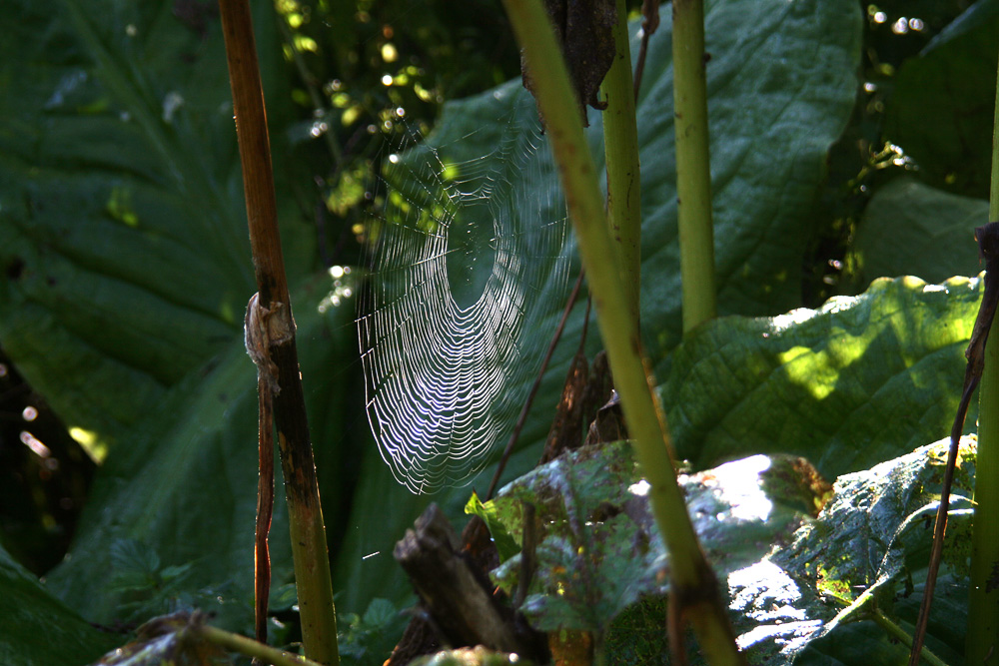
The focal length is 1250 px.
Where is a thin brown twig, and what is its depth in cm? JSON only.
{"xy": [535, 386], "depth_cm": 82.0}
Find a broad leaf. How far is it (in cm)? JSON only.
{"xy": [827, 376], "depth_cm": 82.8}
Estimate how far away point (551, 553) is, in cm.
60.7
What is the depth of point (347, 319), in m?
1.15
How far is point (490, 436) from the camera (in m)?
1.06
